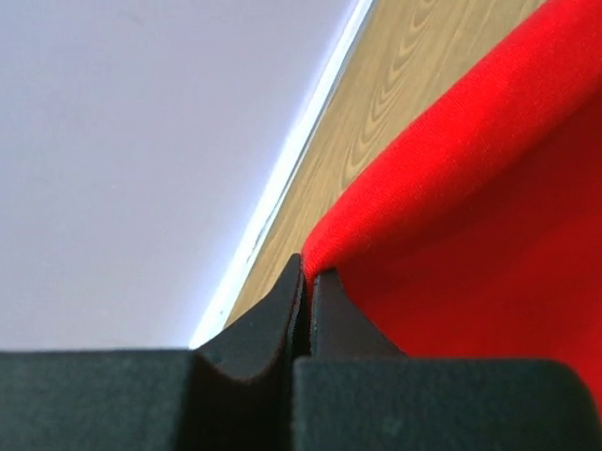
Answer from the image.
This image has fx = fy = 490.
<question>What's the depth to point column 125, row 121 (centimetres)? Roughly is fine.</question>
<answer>about 37cm</answer>
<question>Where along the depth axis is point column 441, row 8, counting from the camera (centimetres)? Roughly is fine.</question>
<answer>about 38cm</answer>
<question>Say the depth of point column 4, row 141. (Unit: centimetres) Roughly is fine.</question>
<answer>about 33cm</answer>
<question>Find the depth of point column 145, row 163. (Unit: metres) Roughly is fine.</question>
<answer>about 0.39m</answer>
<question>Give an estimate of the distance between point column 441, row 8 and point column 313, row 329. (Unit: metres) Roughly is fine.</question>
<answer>about 0.37m</answer>
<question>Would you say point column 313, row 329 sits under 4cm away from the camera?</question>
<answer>no</answer>
